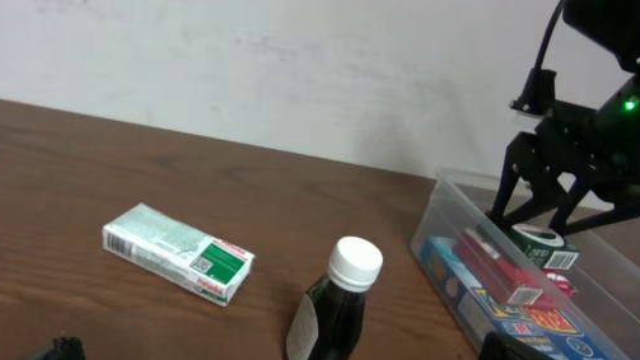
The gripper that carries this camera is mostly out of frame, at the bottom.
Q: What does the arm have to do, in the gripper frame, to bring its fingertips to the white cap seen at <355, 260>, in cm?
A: Right by 4.9cm; down by 6.2cm; forward by 13.4cm.
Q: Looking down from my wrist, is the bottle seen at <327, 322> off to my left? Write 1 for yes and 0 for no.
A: 0
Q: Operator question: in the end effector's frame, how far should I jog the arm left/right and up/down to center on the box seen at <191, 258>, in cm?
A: Left by 6.5cm; down by 11.0cm.
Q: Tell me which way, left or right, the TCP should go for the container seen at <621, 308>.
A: Right.
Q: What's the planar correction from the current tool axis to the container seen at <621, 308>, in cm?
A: Right by 30.6cm; down by 16.3cm.
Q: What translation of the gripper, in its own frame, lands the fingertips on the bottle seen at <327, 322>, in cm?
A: Right by 3.5cm; down by 10.5cm; forward by 13.1cm.
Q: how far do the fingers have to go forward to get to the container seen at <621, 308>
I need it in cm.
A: 21.3cm.
